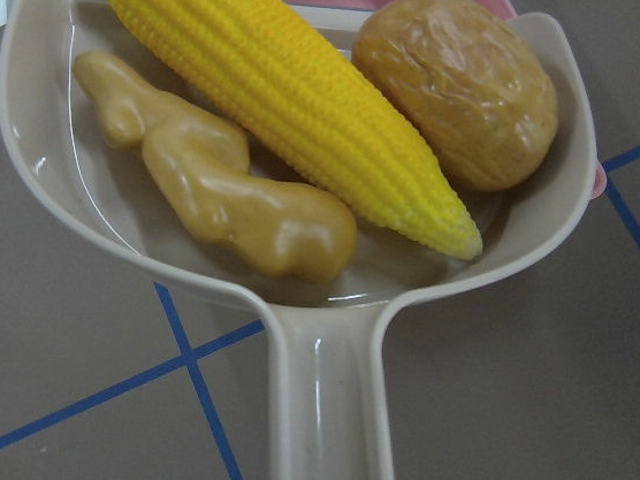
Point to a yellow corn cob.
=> (288,101)
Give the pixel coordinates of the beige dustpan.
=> (328,388)
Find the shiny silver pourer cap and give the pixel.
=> no shiny silver pourer cap in this image
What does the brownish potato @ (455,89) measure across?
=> approximately 51 mm
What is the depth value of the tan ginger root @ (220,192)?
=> approximately 172 mm
